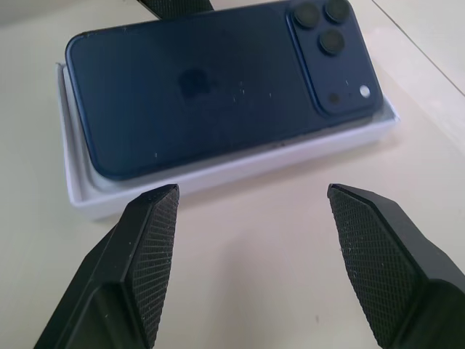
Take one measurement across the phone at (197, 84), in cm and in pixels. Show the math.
Real size ≈ 15.1 cm
Edge pixels: (79, 112), (364, 45)
Size in the image = √((364 - 79)² + (112 - 45)²) = 293 px
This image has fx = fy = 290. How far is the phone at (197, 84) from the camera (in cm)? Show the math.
Distance = focal length × real size / size in the image = 290 × 15.1 / 293 = 14.9 cm
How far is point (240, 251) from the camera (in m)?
0.139
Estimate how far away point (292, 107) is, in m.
0.146
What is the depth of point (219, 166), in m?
0.144
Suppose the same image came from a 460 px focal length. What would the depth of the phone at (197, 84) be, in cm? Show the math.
Distance = focal length × real size / size in the image = 460 × 15.1 / 293 = 23.7 cm
